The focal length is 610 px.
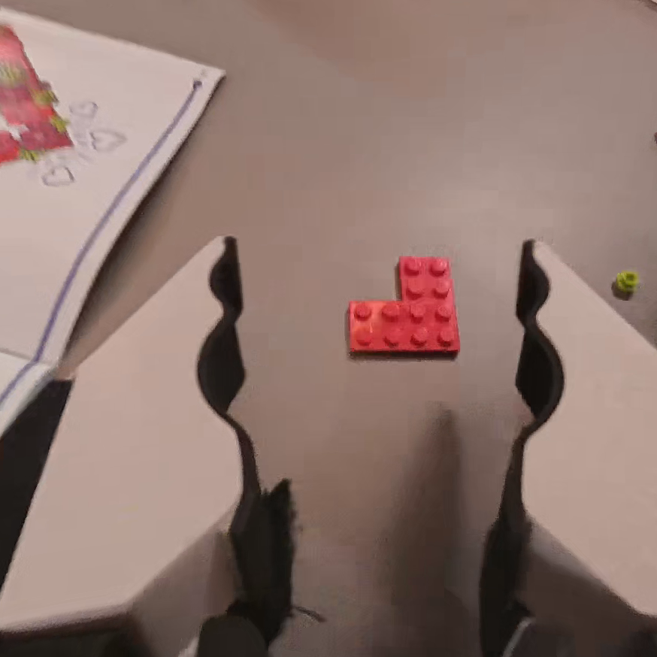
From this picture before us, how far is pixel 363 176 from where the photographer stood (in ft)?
0.677

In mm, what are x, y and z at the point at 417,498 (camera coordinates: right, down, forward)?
(25, 44, 157)

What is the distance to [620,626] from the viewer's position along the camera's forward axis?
0.062 m

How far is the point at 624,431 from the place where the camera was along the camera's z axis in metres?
0.080

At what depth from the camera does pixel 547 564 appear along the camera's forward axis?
6.8 cm

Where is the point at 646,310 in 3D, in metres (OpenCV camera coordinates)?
(0.104, -0.006, 0.186)

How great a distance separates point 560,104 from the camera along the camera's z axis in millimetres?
228

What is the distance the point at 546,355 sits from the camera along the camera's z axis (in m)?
0.095

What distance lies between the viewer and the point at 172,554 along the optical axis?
0.069 metres

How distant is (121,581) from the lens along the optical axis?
0.221 feet

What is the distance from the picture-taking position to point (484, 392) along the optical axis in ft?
0.562
